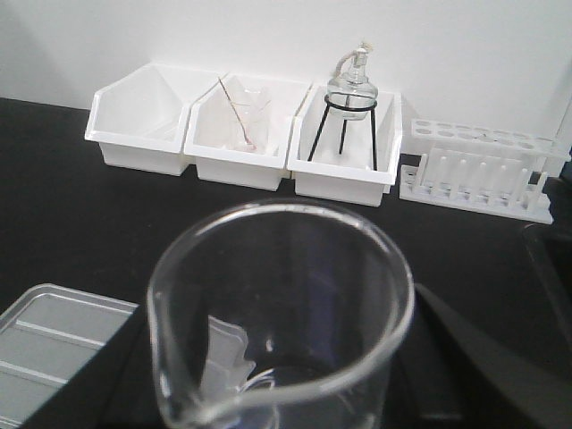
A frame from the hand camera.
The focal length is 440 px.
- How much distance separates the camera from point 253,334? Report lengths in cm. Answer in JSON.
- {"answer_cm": 12.4}
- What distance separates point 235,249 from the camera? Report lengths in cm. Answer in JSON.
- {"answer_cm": 11.6}
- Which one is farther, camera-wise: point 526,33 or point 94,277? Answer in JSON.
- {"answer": "point 526,33"}
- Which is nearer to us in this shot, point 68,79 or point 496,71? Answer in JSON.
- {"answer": "point 496,71"}
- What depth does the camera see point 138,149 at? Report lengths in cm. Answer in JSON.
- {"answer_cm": 69.2}
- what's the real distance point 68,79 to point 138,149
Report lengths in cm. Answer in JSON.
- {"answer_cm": 34.6}
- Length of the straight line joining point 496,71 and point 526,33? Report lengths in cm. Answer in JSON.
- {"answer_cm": 6.9}
